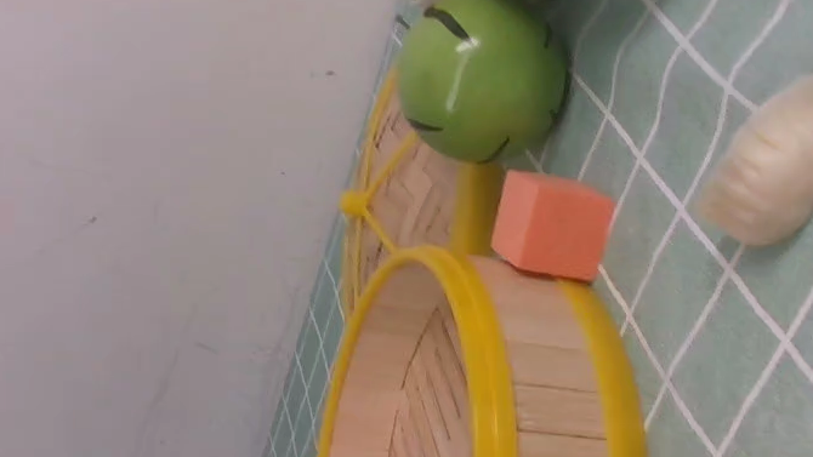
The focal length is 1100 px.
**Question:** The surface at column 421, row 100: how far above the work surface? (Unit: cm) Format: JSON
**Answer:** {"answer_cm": 6.6}

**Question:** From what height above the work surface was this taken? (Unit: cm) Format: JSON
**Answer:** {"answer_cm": 22.5}

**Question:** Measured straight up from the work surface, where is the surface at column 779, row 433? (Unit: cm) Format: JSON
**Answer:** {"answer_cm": 0.0}

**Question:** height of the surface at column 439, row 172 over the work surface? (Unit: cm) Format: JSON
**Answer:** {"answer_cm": 2.0}

